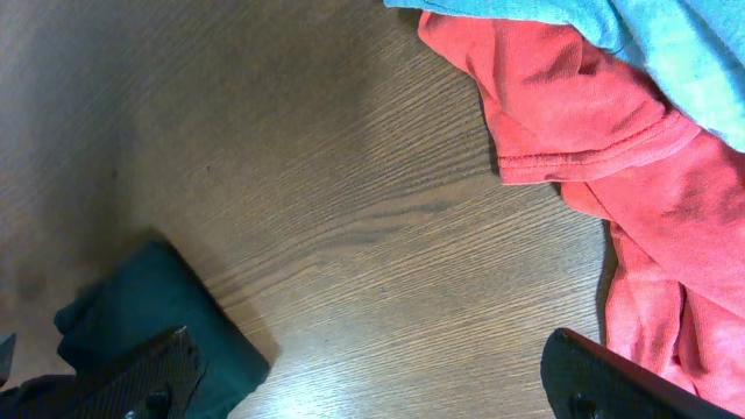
[INFO] the crumpled red cloth garment at (582, 128) forward offset from the fingertips along the approach axis: 10.5 centimeters
[INFO] vertical TCP jog to the pale grey-blue cloth garment at (629, 28) in wrist frame: Up by 7.4 centimeters
[INFO] required lateral move for the crumpled red cloth garment at (582, 128): Right
[INFO] the pale grey-blue cloth garment at (629, 28) left/right of gripper: Right
[INFO] Wrist image vertical direction from the gripper axis for the crumpled red cloth garment at (582, 128): Up
